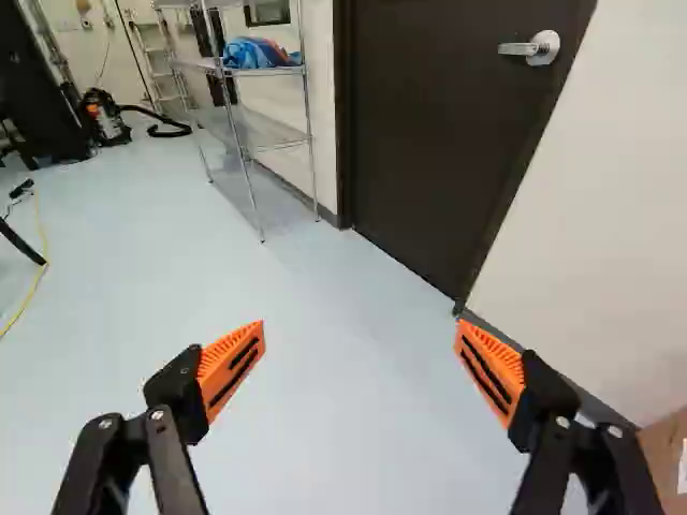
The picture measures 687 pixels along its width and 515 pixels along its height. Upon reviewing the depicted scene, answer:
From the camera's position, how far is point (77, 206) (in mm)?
1825

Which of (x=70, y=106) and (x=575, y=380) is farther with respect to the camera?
(x=70, y=106)

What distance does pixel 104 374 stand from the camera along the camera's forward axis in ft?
2.942

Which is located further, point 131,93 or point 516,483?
point 131,93

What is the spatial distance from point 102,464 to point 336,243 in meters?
1.405

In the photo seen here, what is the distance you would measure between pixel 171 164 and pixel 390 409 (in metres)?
2.867

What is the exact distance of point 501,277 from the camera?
91.4 centimetres

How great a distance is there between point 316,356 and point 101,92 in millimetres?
3882

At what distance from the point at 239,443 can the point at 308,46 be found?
5.213 feet

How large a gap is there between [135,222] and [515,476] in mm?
2268

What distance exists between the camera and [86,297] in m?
1.165

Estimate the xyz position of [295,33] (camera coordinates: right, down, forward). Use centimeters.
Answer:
(-25.3, -105.8, 112.7)

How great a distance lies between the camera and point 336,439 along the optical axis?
75.7cm

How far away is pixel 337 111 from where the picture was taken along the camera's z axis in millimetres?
1168

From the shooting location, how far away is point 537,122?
0.659m

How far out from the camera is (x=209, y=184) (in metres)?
2.084

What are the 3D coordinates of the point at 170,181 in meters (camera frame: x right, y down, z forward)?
(-1.528, -0.737, 2.135)

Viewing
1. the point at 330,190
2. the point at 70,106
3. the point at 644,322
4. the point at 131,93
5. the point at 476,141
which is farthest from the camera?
the point at 131,93

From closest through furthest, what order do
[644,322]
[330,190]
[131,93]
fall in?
1. [644,322]
2. [330,190]
3. [131,93]

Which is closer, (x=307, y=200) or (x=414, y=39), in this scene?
(x=414, y=39)

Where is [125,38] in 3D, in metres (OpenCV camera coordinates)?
(-2.838, -2.901, 3.047)

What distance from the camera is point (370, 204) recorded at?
1.389 metres
